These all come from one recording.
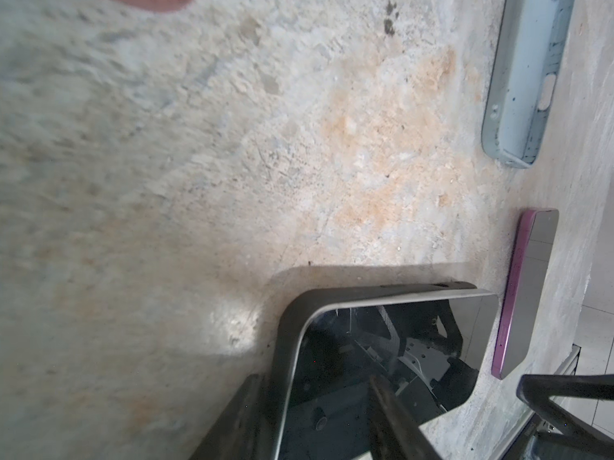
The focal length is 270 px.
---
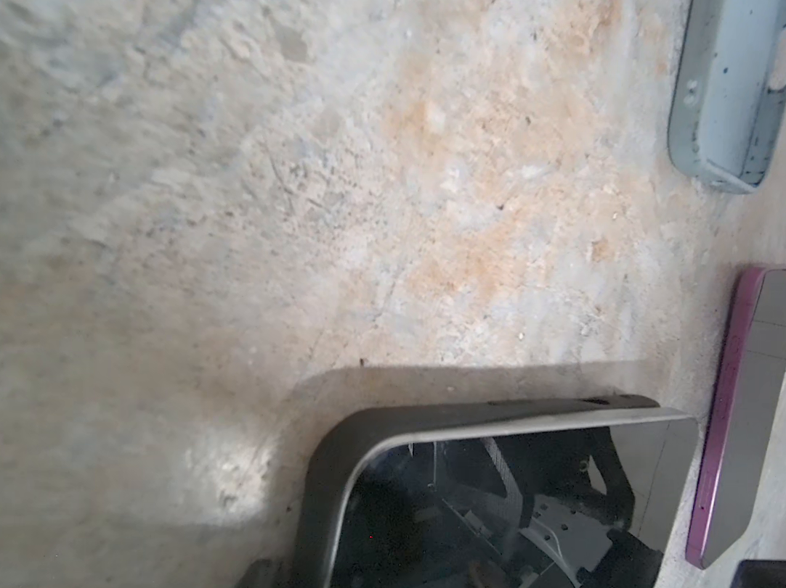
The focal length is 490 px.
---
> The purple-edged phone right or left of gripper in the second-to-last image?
Right
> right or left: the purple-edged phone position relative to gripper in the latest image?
Right
